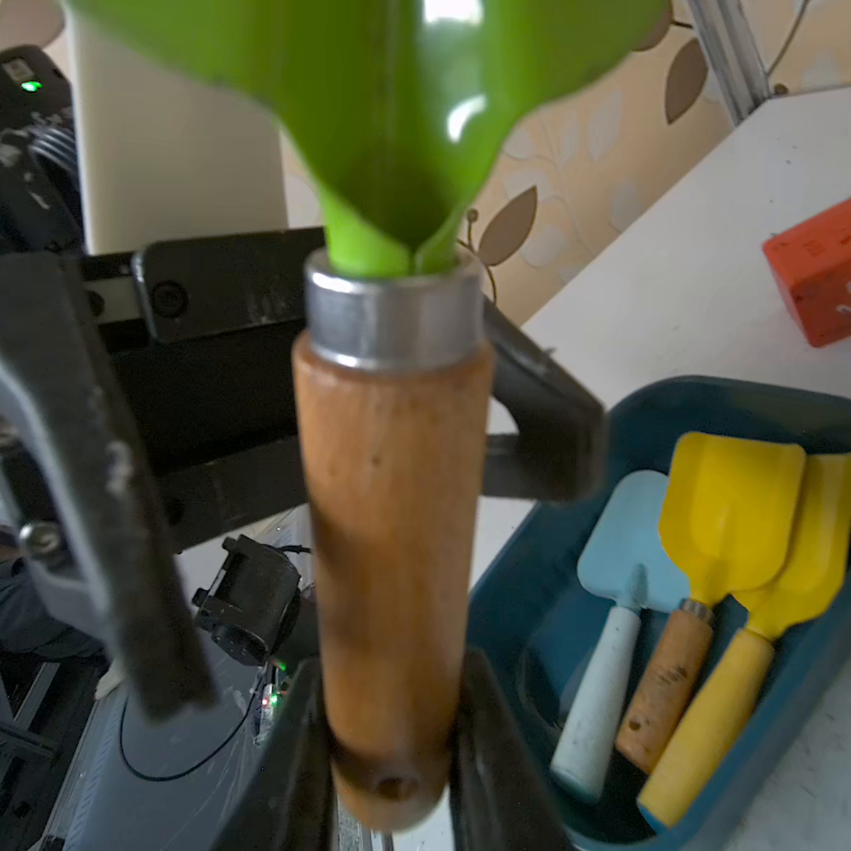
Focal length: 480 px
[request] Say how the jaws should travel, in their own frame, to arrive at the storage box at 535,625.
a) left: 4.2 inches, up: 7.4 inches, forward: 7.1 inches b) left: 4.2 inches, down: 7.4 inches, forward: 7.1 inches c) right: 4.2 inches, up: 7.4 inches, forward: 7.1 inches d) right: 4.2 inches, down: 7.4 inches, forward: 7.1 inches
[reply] d
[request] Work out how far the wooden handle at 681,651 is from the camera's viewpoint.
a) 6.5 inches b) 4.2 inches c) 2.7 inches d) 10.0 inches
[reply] d
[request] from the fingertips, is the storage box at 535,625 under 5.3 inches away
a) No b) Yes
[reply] a
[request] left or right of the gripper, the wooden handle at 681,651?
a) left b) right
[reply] b
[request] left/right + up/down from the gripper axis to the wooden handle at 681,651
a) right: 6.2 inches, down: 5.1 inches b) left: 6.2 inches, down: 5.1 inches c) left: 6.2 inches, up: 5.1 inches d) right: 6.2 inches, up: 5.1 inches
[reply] a
